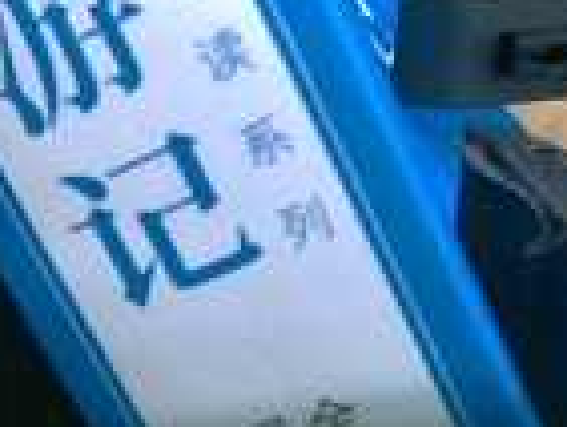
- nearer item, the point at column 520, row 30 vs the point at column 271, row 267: The point at column 271, row 267.
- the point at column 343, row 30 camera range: 0.062 m.
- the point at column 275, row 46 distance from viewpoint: 0.061 m.
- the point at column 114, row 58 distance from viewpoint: 0.061 m.
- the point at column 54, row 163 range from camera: 0.064 m.
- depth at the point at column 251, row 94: 0.062 m.
